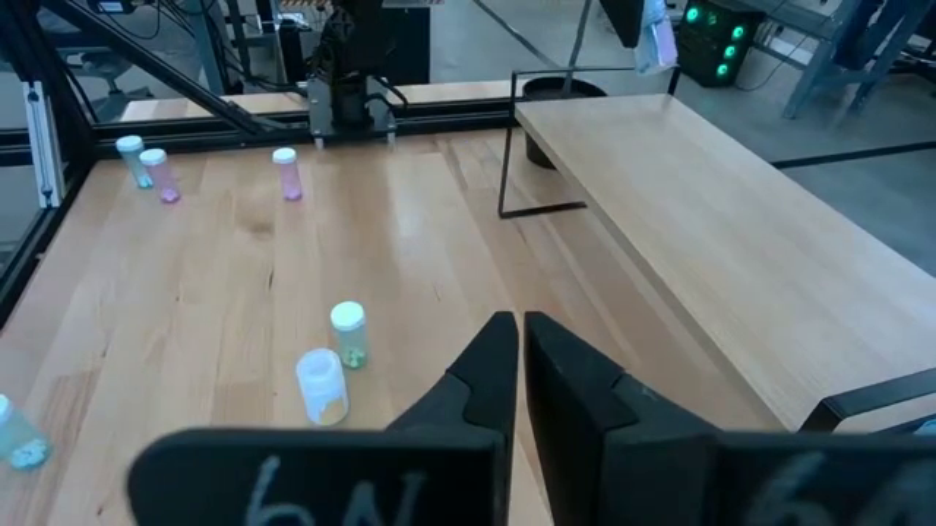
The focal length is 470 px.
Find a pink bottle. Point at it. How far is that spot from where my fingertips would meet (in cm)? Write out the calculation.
Where the fingertips would meet: pixel (515, 341), depth ≈ 10.9 cm
Pink bottle: pixel (284, 155), depth ≈ 56.6 cm
Ahead = object depth - fingertip depth = 56.6 - 10.9 = 45.7 cm
Right of the fingertips ≈ -23.3 cm
Down from the fingertips ≈ -14.5 cm
Distance = sqrt(ahead^2 + right^2 + down^2) = sqrt(45.7^2 + (-23.3)^2 + (-14.5)^2) = 53.3 cm
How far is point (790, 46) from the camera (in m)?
3.526
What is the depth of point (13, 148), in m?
0.662
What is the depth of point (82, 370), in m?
0.401
